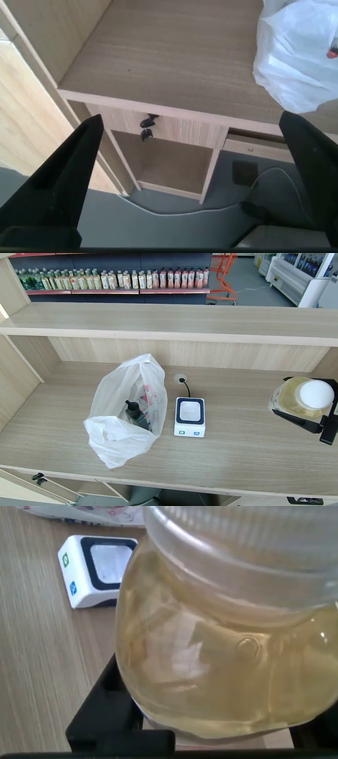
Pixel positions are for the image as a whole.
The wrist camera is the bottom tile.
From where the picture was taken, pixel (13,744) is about 28.3cm away.
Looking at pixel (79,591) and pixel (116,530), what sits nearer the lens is pixel (79,591).
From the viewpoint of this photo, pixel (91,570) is 34.3cm away.
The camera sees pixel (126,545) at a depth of 39.1cm.
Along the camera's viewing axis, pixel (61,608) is 36.2cm out.
